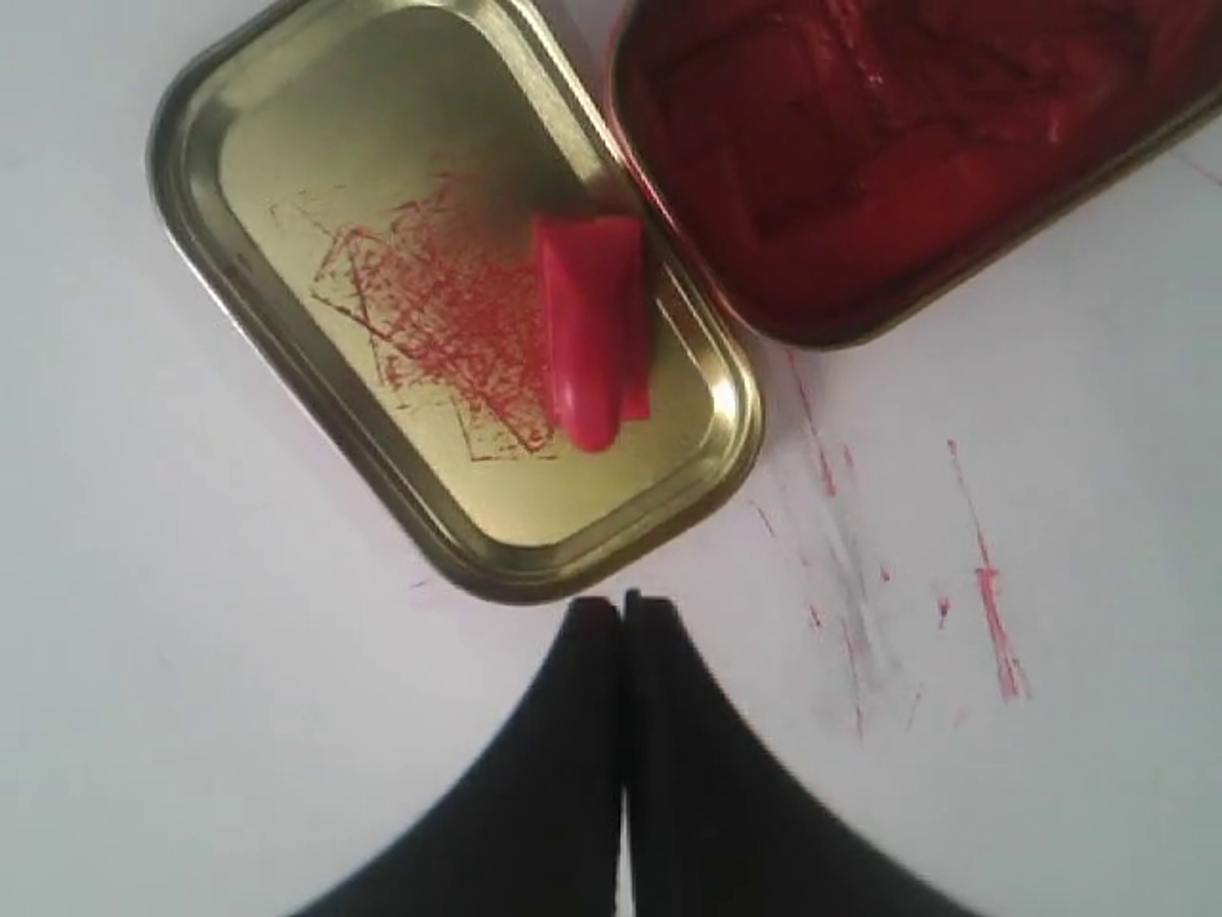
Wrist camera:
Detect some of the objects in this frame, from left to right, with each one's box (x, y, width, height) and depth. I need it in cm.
- gold metal tray: [151, 0, 611, 602], 19.8 cm
- red plastic object: [535, 216, 116, 237], 17.6 cm
- gold metal tray: [603, 0, 619, 352], 20.2 cm
- red plastic object: [609, 0, 613, 346], 19.6 cm

